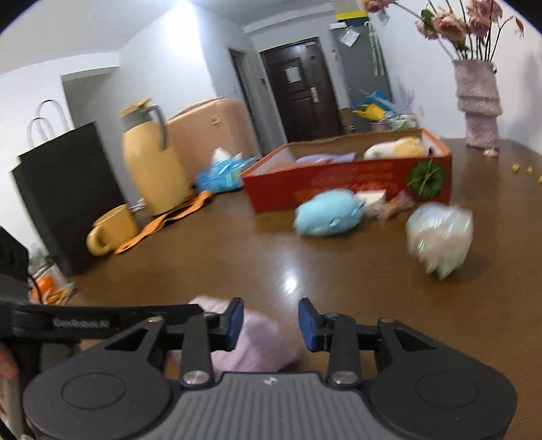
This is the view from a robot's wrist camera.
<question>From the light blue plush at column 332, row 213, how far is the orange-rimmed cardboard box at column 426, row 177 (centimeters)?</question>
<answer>Best guess: 14.7 centimeters.</answer>
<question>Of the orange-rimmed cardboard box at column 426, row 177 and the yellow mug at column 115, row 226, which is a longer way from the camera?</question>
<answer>The yellow mug is further.</answer>
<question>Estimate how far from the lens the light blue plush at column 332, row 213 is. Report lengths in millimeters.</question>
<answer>About 296 millimeters from the camera.</answer>
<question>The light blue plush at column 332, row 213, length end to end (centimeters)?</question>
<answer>It measures roughly 9.3 centimeters.</answer>
